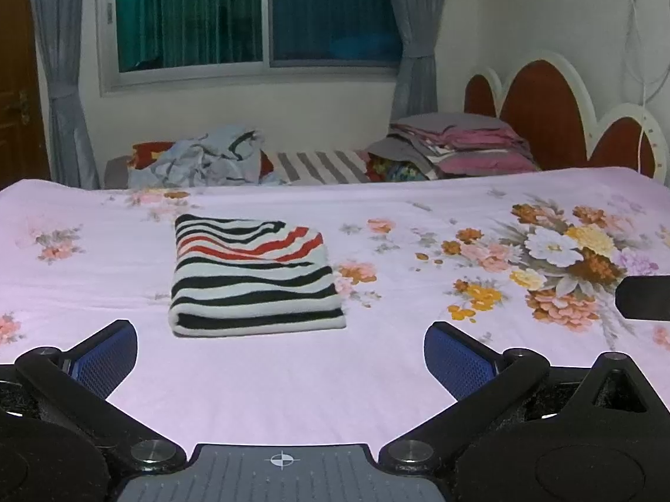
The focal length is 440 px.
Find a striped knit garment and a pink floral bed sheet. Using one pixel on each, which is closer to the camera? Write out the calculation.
Striped knit garment: pixel (245, 278), depth ≈ 57.2 cm
Pink floral bed sheet: pixel (522, 259), depth ≈ 69.2 cm
Compare the depths: 57.2 < 69.2
Answer: striped knit garment
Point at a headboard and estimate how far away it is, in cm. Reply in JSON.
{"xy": [545, 101], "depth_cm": 163.7}
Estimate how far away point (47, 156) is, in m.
2.123
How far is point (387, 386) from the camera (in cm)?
44.4
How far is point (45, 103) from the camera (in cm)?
203.4
